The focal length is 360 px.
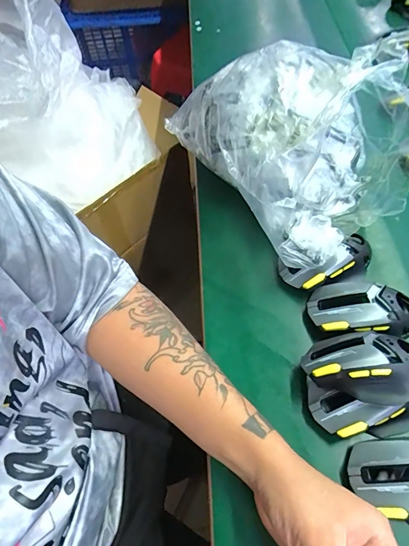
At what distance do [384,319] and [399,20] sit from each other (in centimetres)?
70.6

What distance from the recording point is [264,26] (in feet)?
3.42

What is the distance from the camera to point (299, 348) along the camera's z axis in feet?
1.29

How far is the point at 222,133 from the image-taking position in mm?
443

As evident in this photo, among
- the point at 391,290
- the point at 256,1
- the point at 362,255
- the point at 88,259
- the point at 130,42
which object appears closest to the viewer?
the point at 88,259

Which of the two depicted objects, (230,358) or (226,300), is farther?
(226,300)

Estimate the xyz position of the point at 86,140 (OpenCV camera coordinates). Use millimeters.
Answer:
(-245, -275, 773)

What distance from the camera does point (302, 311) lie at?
16.44 inches

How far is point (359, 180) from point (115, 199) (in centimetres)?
49.4

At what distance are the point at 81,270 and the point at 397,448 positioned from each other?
32.5 centimetres

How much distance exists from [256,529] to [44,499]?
0.18 meters

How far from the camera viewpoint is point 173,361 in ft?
1.09

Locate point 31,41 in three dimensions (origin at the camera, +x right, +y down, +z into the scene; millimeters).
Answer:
(-311, -416, 683)

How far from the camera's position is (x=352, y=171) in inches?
17.60

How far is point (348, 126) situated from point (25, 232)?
1.239 feet

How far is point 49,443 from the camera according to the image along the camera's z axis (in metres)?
0.31

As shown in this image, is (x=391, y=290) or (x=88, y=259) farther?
(x=391, y=290)

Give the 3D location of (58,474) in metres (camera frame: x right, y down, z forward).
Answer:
(-0.123, 0.170, 0.297)

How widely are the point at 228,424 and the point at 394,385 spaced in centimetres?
15.0

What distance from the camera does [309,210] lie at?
44.1 cm

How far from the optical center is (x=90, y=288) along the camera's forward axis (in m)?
0.34

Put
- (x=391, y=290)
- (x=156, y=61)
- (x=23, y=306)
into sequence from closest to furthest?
(x=23, y=306)
(x=391, y=290)
(x=156, y=61)

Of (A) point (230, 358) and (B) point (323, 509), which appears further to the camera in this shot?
(A) point (230, 358)
